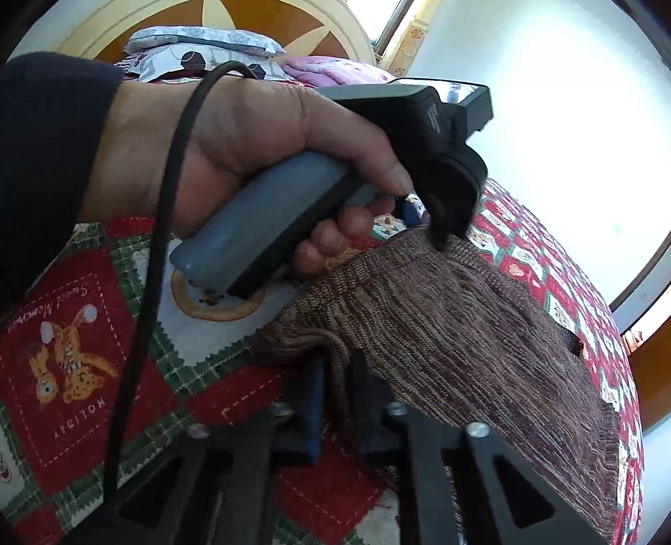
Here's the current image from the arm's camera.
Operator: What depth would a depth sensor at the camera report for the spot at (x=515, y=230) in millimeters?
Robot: 496
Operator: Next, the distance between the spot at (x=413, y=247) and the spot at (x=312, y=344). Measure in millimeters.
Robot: 122
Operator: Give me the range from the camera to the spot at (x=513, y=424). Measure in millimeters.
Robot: 112
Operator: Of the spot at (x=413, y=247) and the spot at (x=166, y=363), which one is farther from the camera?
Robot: spot at (x=413, y=247)
